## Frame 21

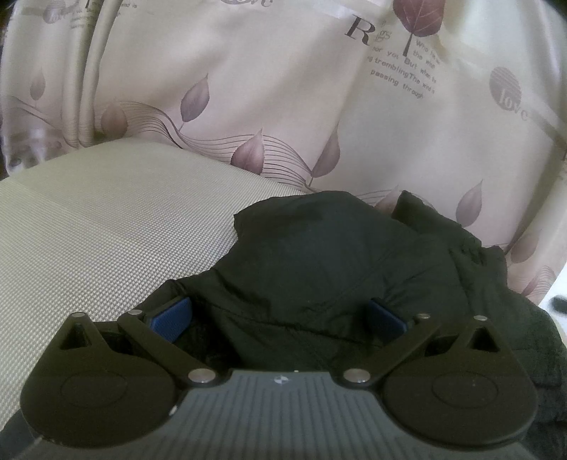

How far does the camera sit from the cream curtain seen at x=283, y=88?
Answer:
Its depth is about 14.4 inches.
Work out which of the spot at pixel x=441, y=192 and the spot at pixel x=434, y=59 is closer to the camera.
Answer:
The spot at pixel x=434, y=59 is nearer the lens.
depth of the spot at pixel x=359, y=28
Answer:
About 11.4 inches.
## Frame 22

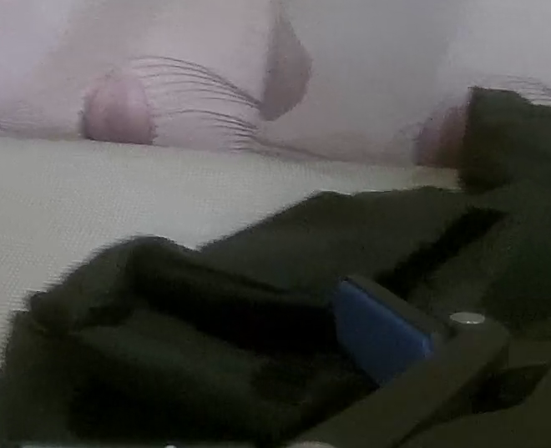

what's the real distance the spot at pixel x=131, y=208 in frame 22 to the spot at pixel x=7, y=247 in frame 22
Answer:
Best guess: 3.4 inches.
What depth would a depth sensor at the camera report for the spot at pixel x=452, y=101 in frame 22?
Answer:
I'd say 17.0 inches.
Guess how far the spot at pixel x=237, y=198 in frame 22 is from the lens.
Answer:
I'd estimate 16.4 inches.
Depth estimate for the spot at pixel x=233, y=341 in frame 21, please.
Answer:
Close to 5.0 inches.
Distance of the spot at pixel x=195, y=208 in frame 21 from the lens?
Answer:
The spot at pixel x=195, y=208 in frame 21 sits about 11.4 inches away.
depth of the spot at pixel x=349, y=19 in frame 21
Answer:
Maybe 11.3 inches.
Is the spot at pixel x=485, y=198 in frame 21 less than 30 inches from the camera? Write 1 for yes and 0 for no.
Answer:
1
